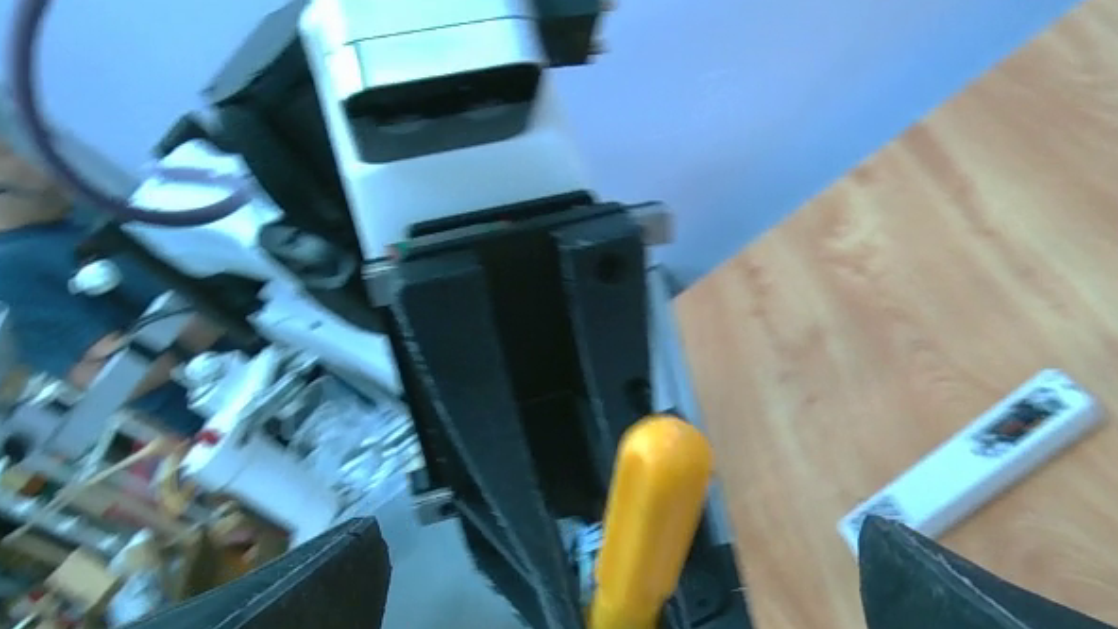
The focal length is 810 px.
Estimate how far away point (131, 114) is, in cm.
64.5
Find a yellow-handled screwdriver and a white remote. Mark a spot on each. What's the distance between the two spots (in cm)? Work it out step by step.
Yellow-handled screwdriver: pixel (663, 450), depth ≈ 14.8 cm
White remote: pixel (1047, 416), depth ≈ 43.4 cm
Difference in the image plane ≈ 22.1 cm
Depth difference = 43.4 - 14.8 = 28.6 cm
Straight-line distance = √(difference in the image plane² + depth difference²) = √(22.1² + 28.6²) = 36.1 cm
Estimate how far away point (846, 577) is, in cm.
48.6
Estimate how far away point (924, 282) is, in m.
0.572
